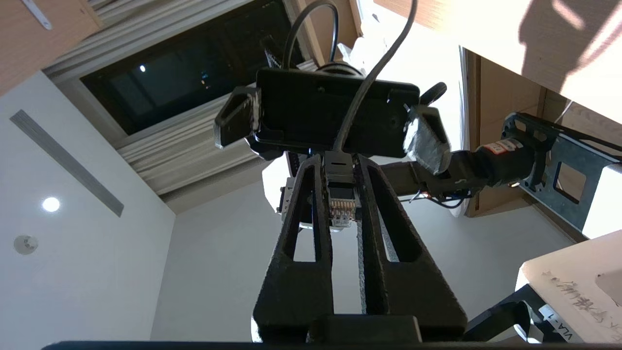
> dist the round ceiling light located at (50, 203) to the surface at (177, 335)?
1.05 m
> From where this photo was taken, how far away is the surface at (533, 27)?
0.47 m
> Let me know the depth of the round ceiling light located at (50, 203).
1.71 m
